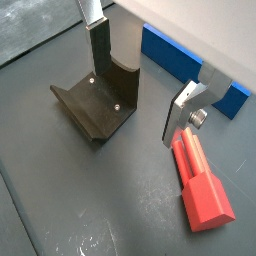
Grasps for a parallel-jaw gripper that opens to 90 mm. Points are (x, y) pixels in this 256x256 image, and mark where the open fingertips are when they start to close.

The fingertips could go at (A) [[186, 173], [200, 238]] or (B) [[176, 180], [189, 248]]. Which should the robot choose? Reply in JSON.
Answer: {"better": "A", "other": "misses"}

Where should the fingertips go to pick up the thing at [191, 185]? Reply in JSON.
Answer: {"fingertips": [[195, 161], [228, 250]]}

